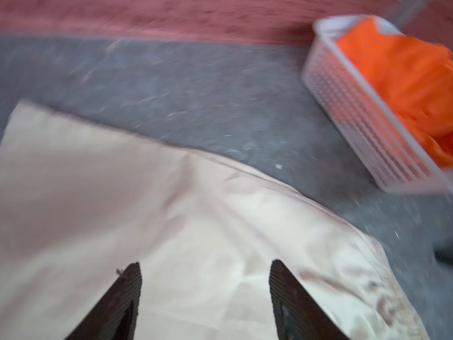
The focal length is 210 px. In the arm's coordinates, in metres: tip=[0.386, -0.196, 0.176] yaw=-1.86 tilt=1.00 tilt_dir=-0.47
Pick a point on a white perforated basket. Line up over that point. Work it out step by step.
White perforated basket: pixel (402, 168)
Where the gripper would land: (163, 277)
Error right in the image ≈ 0.359 m
Error up in the image ≈ 0.138 m
Image right, in the arm's axes = (cos(yaw), sin(yaw)) = (cos(-1.86), sin(-1.86)) = (-0.285, -0.958)
Image up, in the arm's axes = (-sin(yaw), cos(yaw)) = (0.958, -0.285)
Move = error right × image right + error up × image up = 0.359 × (-0.285, -0.958) + 0.138 × (0.958, -0.285) = (0.030, -0.383) m
New position = tip + move = (0.386, -0.196) + (0.030, -0.383) = (0.416, -0.579) m
Length of the move = √(0.030² + (-0.383)²) = 0.384 m
Lined up before the move (within 0.02 m)? 0.384 ≥ 0.02, so no
